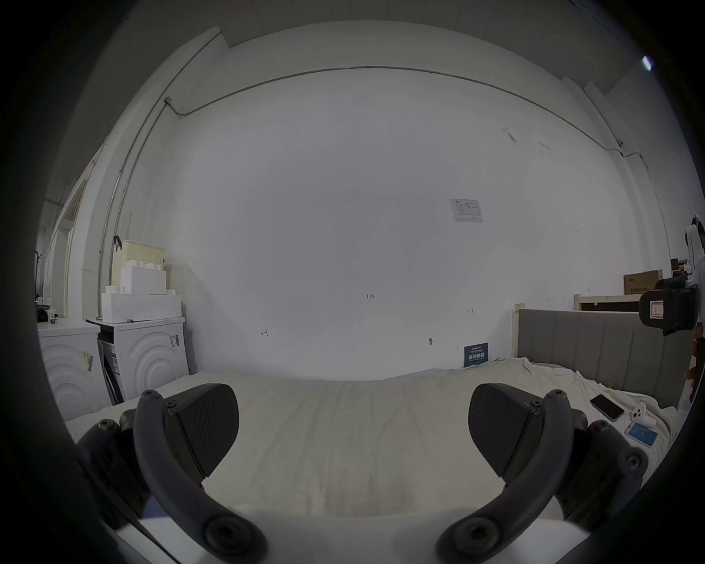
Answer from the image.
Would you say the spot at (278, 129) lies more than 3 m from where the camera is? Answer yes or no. no
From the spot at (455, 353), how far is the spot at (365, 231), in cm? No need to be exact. ~91 cm
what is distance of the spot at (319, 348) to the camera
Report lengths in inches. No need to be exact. ~45 in
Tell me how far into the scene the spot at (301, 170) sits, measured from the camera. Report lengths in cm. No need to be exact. ~123 cm
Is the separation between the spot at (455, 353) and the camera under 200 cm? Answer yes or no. yes
